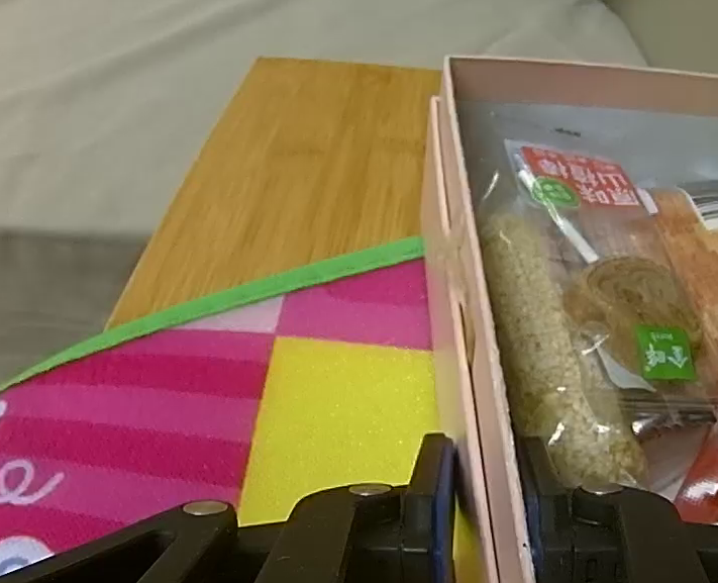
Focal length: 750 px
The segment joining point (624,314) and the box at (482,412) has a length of 0.068 meters.
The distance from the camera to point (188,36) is 0.549 meters.
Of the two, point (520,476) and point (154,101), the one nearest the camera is point (520,476).
